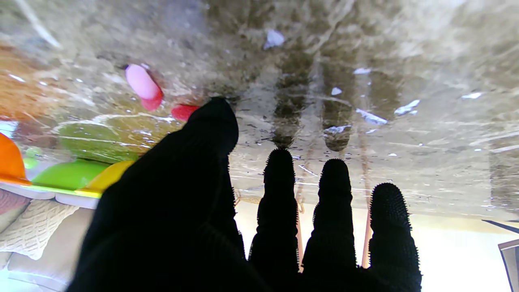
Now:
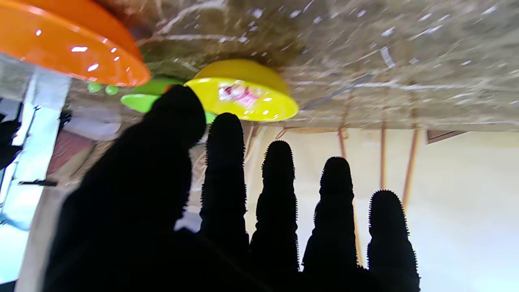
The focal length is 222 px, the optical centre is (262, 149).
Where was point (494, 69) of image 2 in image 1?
[420, 187]
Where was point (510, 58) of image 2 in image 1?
[432, 182]
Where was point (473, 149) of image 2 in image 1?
[426, 230]
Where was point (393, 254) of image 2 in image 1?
on the gripper
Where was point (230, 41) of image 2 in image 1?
[133, 145]
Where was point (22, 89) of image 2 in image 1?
out of view
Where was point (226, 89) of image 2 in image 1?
hidden
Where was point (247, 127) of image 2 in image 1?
hidden
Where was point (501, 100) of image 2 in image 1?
[439, 202]
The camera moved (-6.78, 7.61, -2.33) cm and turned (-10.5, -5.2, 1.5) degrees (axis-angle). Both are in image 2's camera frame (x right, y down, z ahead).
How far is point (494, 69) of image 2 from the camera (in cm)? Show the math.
Match in image 1: (420, 187)
Lens distortion: too large to triangulate
Estimated depth ≈ 22.1 cm
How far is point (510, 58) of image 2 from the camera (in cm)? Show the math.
Match in image 1: (432, 182)
Lens distortion: too large to triangulate
Estimated depth ≈ 20.1 cm
